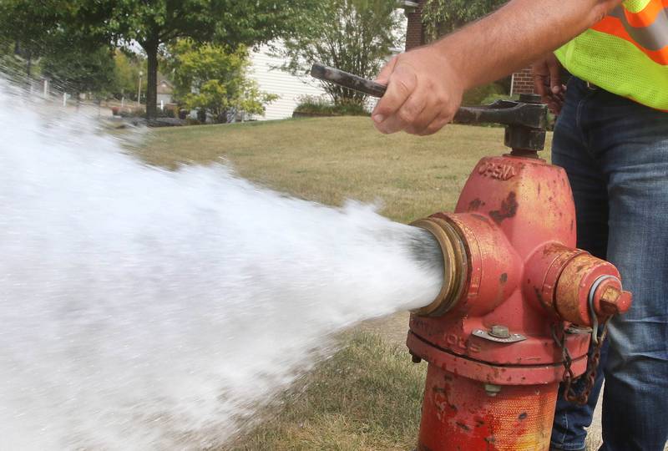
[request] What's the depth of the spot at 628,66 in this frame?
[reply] 62.4 inches.
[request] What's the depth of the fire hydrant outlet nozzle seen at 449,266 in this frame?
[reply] 57.1 inches.
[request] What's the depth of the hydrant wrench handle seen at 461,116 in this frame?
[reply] 57.8 inches.
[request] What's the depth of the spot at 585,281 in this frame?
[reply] 56.8 inches.
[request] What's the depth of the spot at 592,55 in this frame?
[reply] 63.6 inches.
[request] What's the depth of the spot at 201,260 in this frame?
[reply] 54.2 inches.
